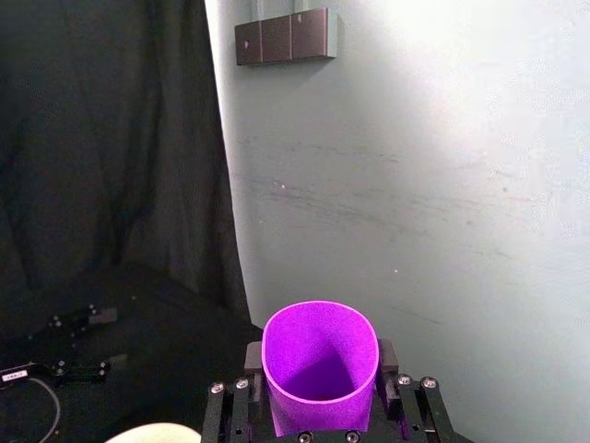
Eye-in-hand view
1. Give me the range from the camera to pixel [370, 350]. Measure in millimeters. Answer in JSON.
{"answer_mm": 155}
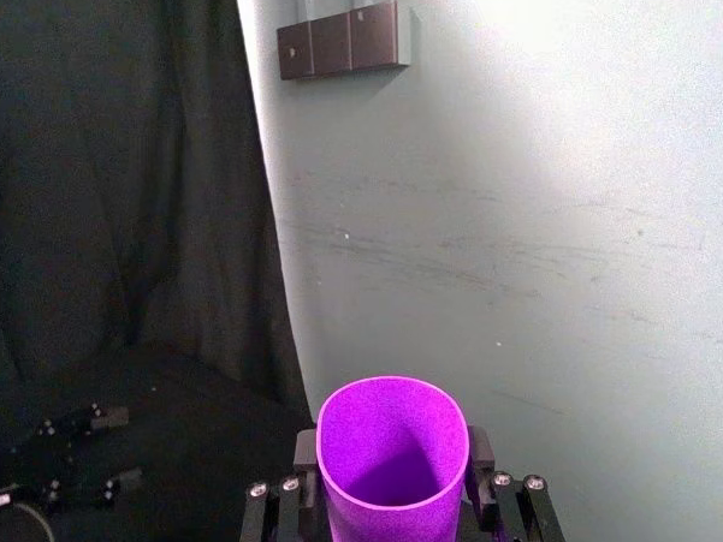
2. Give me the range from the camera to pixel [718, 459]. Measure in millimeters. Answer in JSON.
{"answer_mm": 605}
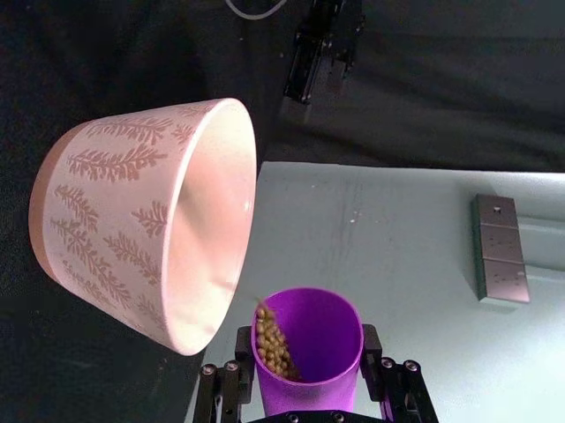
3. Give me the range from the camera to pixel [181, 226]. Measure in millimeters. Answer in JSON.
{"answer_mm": 248}
